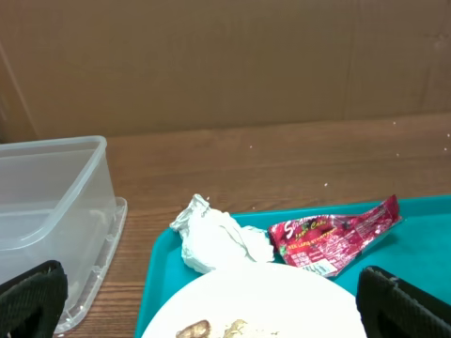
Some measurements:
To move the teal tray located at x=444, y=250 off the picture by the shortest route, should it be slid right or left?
Right
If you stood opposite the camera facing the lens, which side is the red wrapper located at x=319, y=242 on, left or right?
Left
